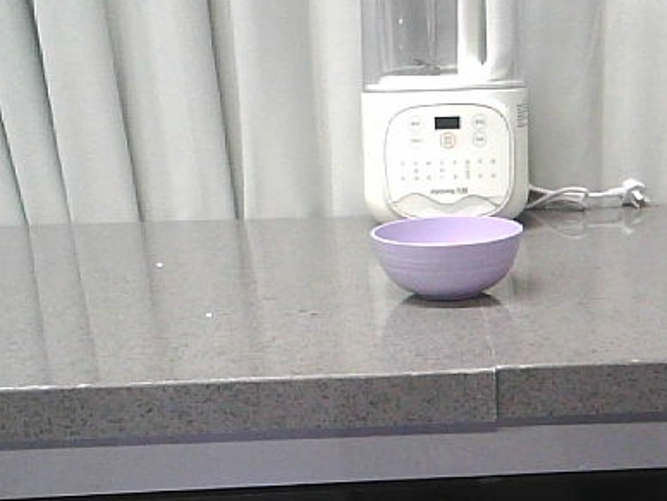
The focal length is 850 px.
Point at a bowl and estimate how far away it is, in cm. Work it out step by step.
Position in the image: (437, 257)
Edge pixels: (377, 258), (514, 258)
Apparent size = 514 − 377 = 137 px
Real size ≈ 11.8 cm
Distance from the camera = focal length × real size / apparent size = 850 × 11.8 / 137 = 73.2 cm
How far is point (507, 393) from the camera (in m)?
0.59
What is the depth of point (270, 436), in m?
0.60
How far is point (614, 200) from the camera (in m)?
1.17
